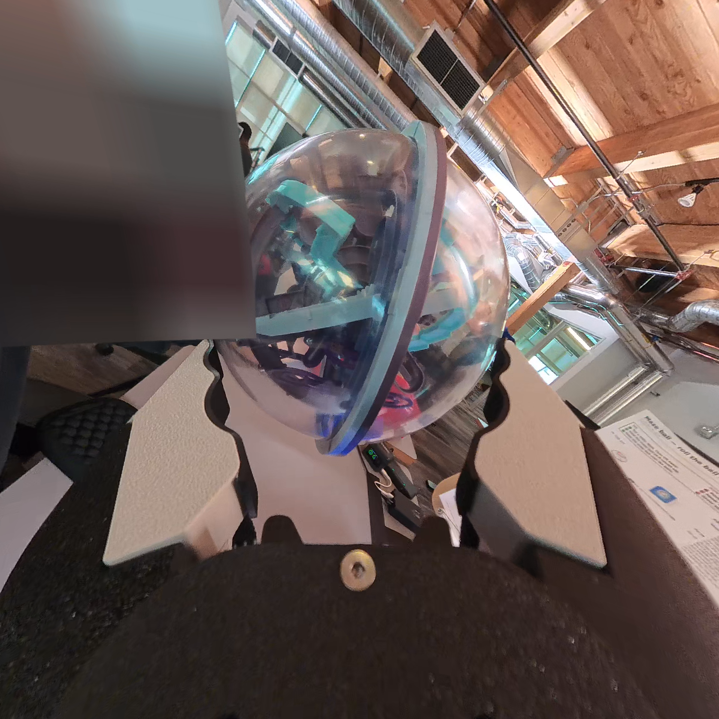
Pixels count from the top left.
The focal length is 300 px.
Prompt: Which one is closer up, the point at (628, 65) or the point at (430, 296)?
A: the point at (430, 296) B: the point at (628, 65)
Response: A

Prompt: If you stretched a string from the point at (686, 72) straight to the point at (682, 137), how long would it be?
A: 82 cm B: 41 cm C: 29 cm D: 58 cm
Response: B

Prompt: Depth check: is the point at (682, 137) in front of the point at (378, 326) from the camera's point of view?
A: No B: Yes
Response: A

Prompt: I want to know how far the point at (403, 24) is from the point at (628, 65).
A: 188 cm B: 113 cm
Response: A

